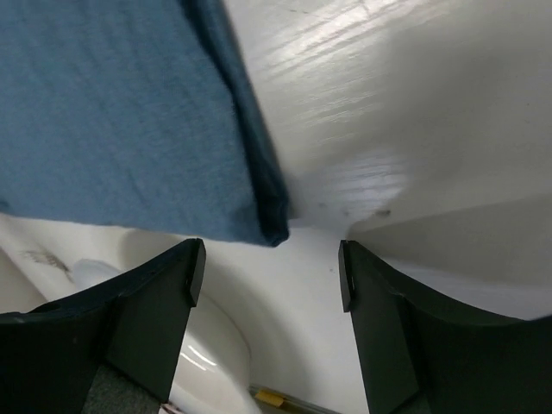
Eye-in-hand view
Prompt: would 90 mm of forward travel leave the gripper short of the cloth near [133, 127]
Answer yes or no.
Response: No

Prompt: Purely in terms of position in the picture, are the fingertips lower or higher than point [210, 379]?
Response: Higher

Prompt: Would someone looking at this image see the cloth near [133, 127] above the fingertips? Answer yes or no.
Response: Yes

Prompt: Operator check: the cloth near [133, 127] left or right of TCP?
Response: Left

